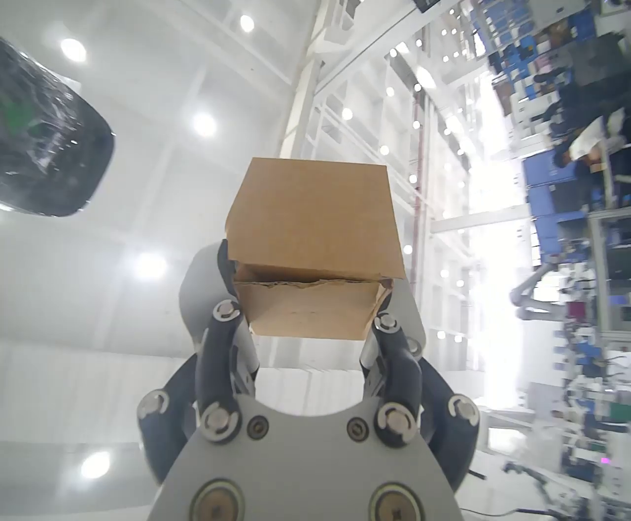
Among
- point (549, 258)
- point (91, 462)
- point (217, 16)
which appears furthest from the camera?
point (217, 16)

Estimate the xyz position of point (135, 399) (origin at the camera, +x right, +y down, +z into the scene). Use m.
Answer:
(-5.035, 3.959, 6.569)

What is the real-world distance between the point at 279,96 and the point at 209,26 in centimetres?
288.1

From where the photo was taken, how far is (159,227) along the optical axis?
7.02 meters

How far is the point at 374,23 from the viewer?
6354mm

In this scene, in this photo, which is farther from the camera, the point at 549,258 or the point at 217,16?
the point at 217,16

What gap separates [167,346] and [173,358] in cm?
43.1

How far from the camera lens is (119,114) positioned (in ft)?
19.52

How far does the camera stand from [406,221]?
1132.6cm

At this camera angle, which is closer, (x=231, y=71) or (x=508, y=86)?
(x=508, y=86)

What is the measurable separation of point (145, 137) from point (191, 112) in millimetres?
1534

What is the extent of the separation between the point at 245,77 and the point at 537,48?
8298 mm

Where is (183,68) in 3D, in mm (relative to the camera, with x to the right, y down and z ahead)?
(-3698, -5782, 6596)

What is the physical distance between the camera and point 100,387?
20.176 ft

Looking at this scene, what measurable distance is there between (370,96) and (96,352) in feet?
46.32

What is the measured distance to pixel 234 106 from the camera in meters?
7.47

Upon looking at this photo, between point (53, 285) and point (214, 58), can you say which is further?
point (214, 58)

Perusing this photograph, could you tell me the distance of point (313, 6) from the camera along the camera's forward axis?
8.60 metres

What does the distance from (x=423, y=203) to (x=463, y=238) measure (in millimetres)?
2547

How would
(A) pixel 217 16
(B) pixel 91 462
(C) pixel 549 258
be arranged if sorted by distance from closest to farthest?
(C) pixel 549 258
(B) pixel 91 462
(A) pixel 217 16

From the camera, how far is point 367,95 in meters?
10.53

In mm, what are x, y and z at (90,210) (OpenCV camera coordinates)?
(-5995, -1470, 6172)

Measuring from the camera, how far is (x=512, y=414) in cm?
821.9
